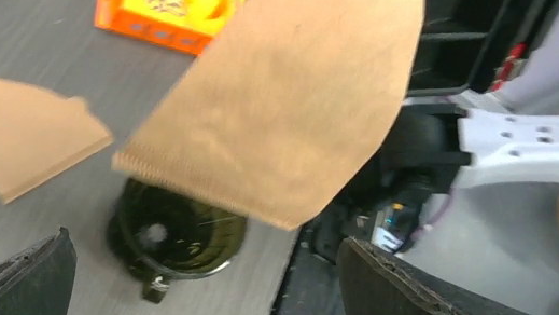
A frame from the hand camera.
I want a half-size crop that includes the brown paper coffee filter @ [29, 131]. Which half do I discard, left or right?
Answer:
Right.
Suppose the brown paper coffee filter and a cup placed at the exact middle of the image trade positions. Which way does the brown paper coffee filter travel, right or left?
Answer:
Right.
